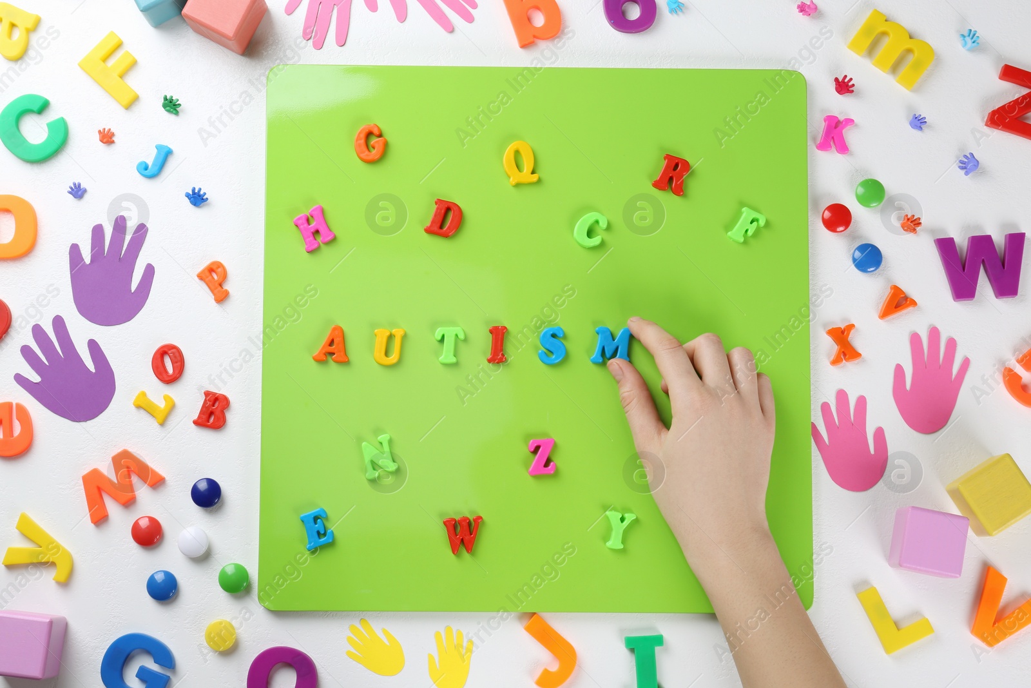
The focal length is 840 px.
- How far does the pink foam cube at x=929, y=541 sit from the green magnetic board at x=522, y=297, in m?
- about 0.251 metres
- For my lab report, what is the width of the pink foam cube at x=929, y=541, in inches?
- about 1.3 inches
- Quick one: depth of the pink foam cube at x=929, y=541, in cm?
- about 44.1 centimetres
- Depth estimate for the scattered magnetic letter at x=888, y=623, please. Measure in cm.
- about 45.0 centimetres
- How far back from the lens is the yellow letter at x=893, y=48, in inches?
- about 18.3 inches
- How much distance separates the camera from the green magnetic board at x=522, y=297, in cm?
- about 45.0 centimetres
